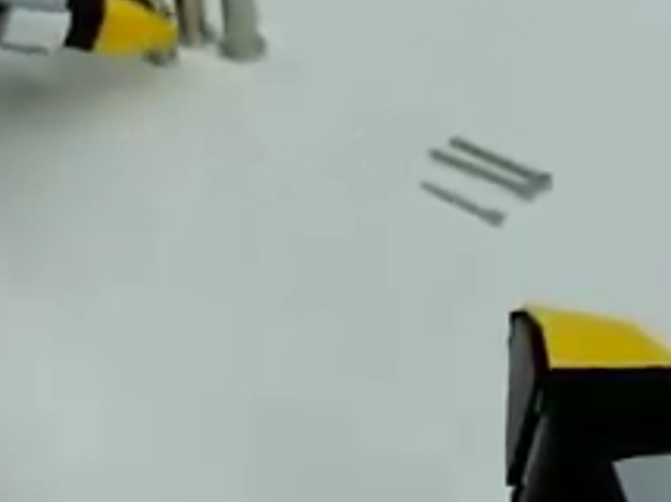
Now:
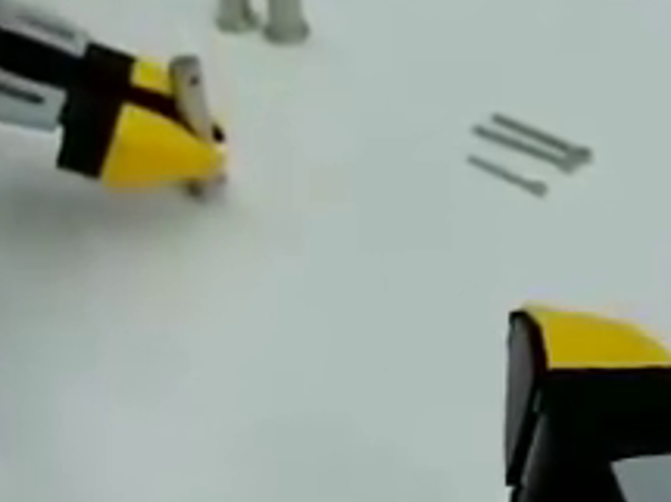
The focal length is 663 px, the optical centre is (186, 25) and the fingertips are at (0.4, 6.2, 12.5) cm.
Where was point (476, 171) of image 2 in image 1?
[431, 198]
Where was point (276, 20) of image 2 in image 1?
[231, 35]
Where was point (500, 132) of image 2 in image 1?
[458, 157]
